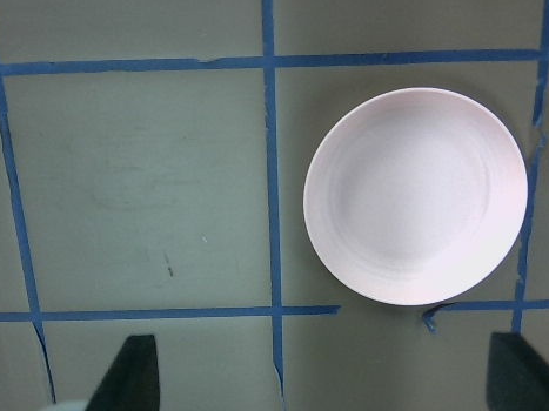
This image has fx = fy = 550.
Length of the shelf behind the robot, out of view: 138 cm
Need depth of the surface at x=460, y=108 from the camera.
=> 0.466 metres
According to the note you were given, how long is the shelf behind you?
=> The shelf behind me is 138 cm long.
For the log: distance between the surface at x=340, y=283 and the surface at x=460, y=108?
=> 0.196 metres
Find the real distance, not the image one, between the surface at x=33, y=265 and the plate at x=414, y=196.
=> 0.367 metres
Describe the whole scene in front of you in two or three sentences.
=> A pale pink, round bowl sits on a dull grey-green surface marked with a grid of blue tape. The taped area to its left is empty apart from a few small marks. Dark, blurry shapes that look like my gripper's fingers show at the bottom corners.
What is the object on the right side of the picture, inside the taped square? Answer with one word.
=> Bowl
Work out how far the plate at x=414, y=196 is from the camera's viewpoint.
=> 0.503 metres
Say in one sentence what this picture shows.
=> The picture shows a pale pink bowl on a greyish surface divided by strips of blue tape.
